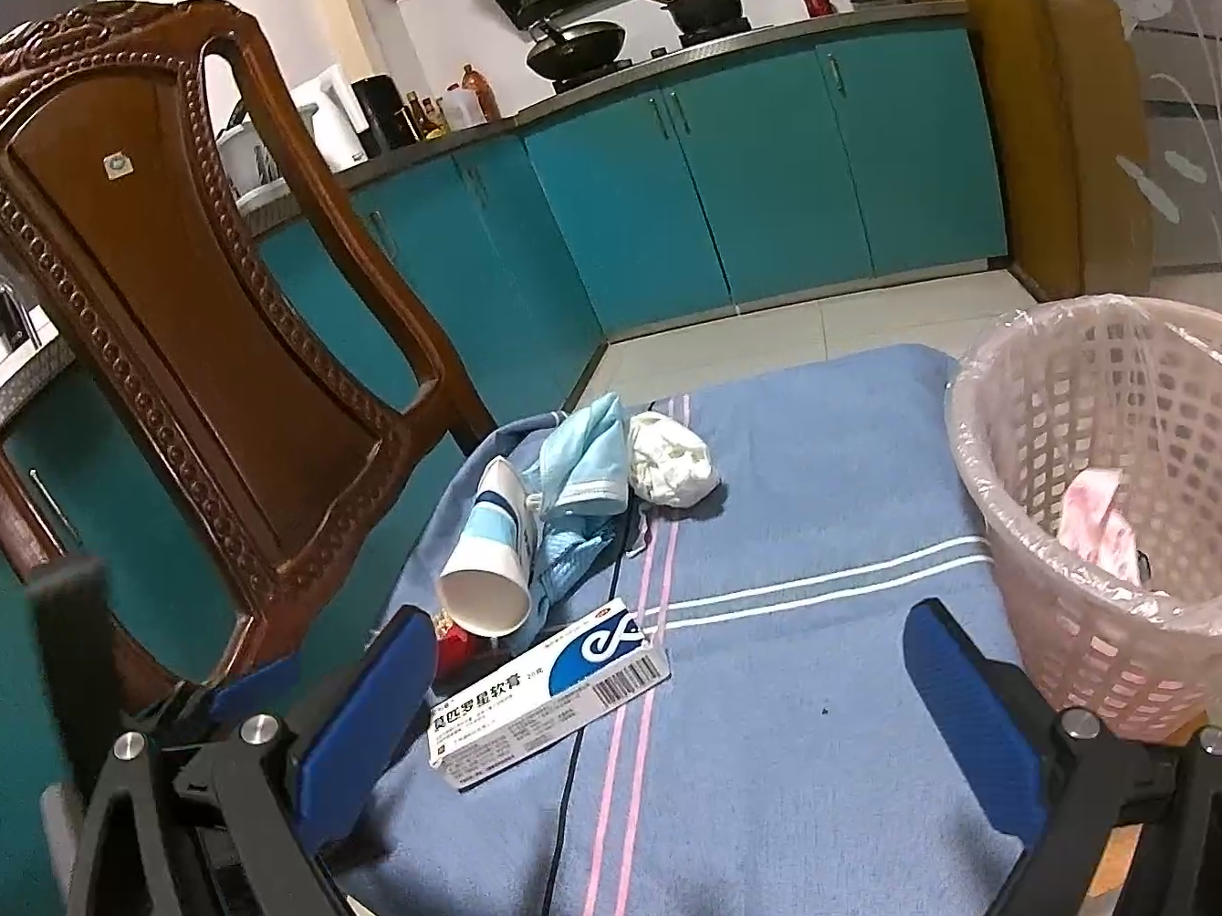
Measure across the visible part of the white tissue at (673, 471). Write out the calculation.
Physical size ≈ 5.8 cm
Opposite edges: (671, 418), (675, 508)
Size in pixels = √((675 - 671)² + (508 - 418)²) = 90 px
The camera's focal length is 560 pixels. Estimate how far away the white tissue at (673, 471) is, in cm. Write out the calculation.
Depth = focal length · physical size / size in pixels = 560 · 5.8 / 90 = 36.1 cm
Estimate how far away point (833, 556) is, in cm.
29.3
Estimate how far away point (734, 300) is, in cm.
161.0
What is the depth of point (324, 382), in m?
0.361
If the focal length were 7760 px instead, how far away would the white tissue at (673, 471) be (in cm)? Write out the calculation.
Depth = focal length · physical size / size in pixels = 7760 · 5.8 / 90 = 500.1 cm
